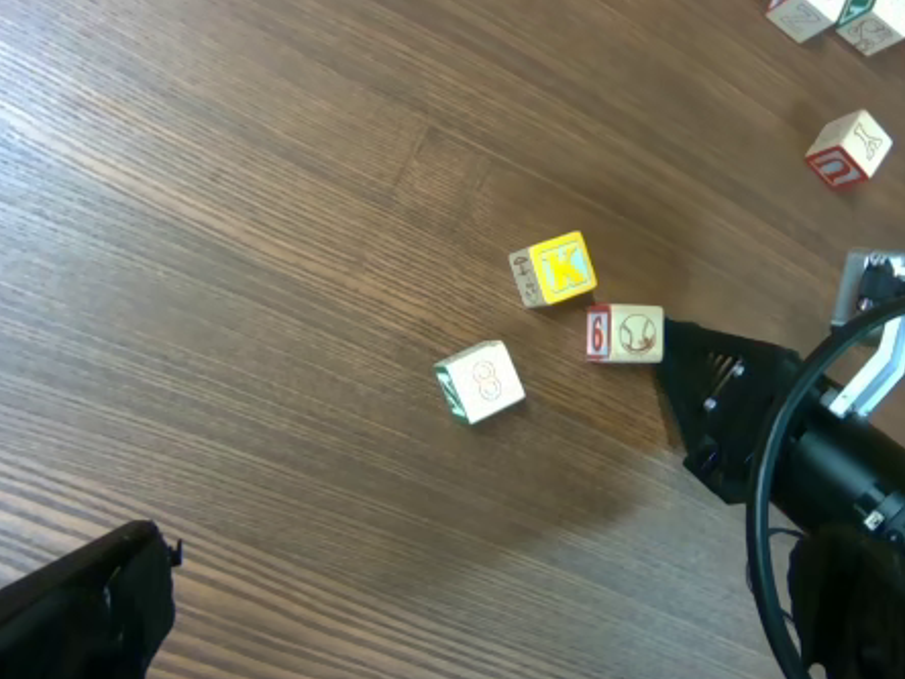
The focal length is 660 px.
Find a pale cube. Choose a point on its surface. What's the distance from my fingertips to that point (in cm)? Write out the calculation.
Where the fingertips would meet: at (487, 557), depth ≈ 9.5 cm
Pale cube: at (484, 382), depth ≈ 30.7 cm
Forward = object depth − fingertip depth = 30.7 − 9.5 = 21.2 cm
Right of the fingertips ≈ -0.4 cm
Down from the fingertips ≈ -0.7 cm
Straight-line distance = √(forward² + right² + down²) = √(21.2² + (-0.4)² + (-0.7)²) = 21.2 cm
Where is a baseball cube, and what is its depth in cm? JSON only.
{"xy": [626, 333], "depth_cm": 33.3}
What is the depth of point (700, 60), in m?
0.39
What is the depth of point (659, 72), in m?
0.38
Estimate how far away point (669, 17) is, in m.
0.38
